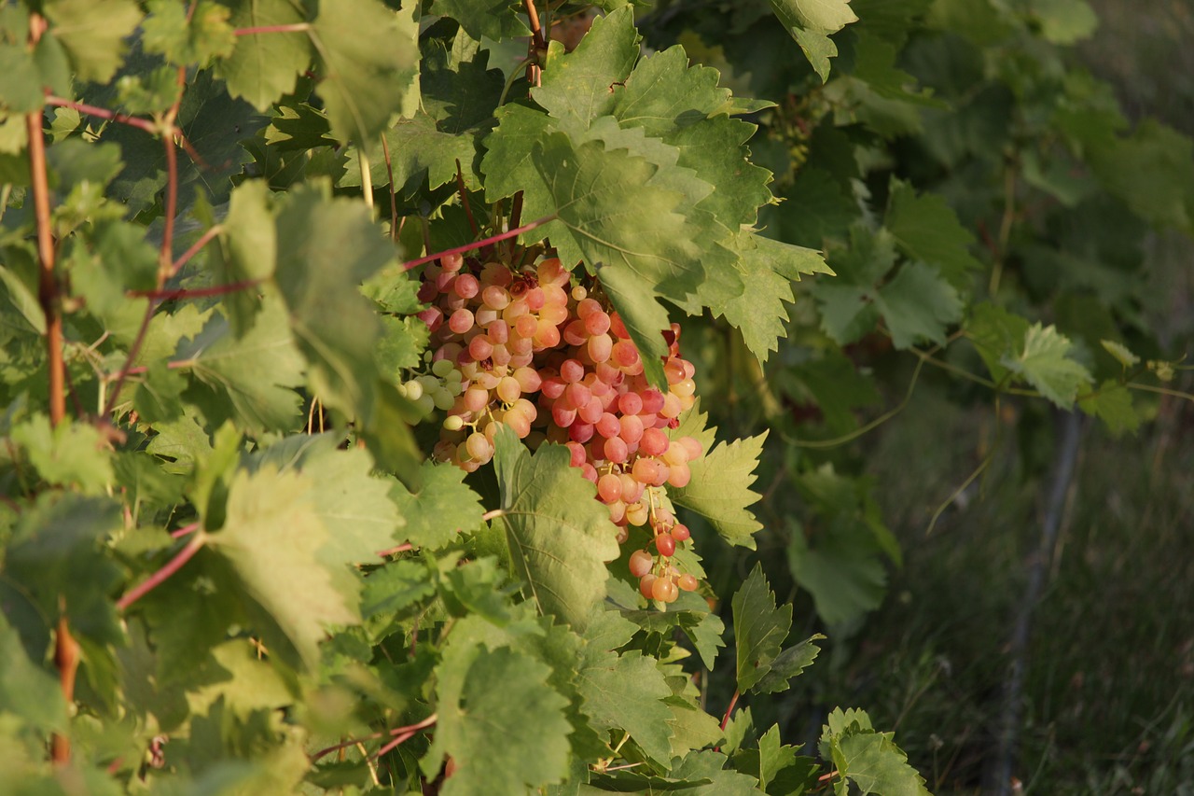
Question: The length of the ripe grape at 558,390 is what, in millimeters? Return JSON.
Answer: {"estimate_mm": 268}

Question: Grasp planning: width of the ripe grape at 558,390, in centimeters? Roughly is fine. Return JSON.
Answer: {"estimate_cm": 14}

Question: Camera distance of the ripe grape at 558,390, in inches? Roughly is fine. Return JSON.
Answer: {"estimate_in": 43}

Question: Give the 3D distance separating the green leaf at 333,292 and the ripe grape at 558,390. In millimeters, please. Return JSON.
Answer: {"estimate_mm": 329}

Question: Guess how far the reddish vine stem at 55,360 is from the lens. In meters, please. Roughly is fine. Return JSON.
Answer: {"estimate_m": 0.84}

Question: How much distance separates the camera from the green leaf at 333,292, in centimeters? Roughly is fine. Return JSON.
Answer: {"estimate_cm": 77}

